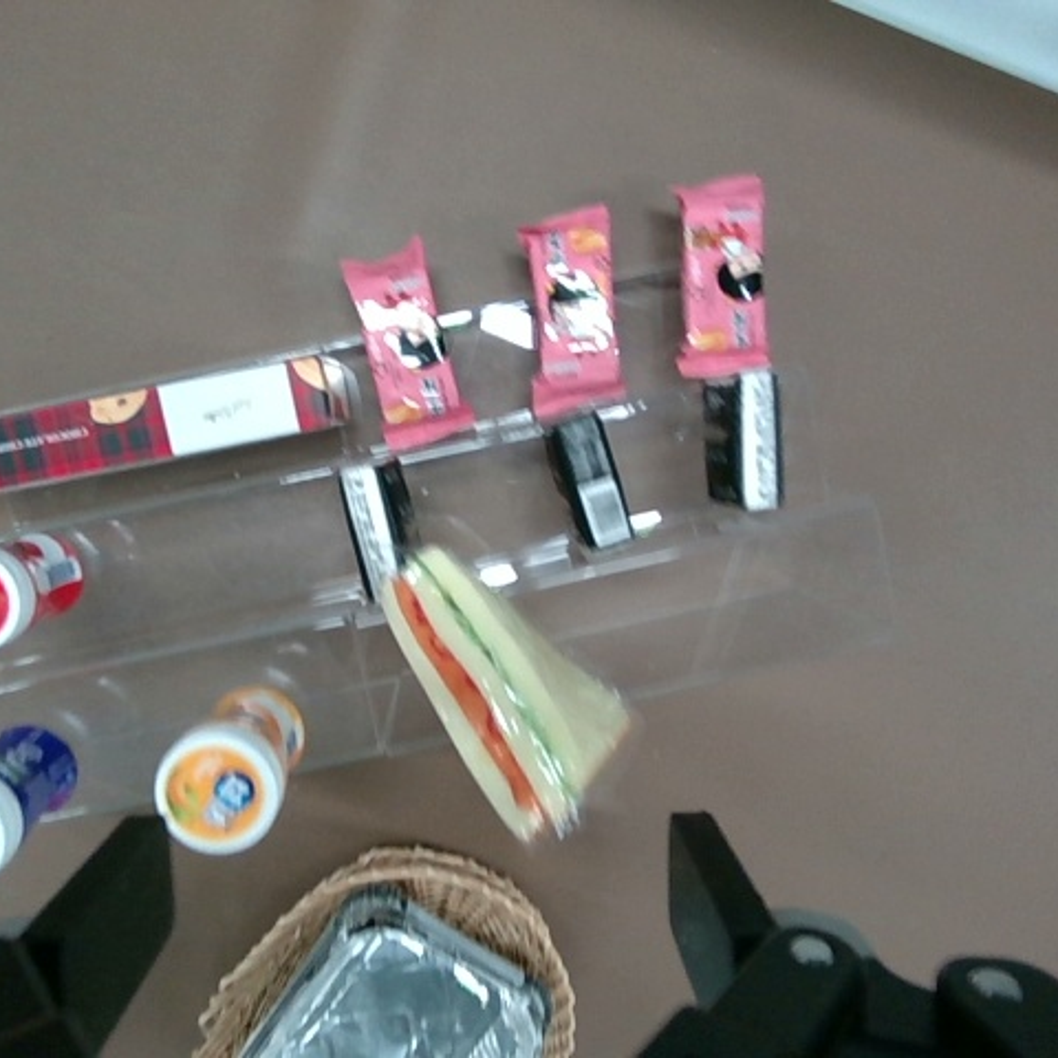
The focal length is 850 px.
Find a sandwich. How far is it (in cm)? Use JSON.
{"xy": [532, 726], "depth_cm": 37.0}
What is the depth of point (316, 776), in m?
0.613
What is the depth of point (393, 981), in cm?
56.6
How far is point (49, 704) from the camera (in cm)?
59.9
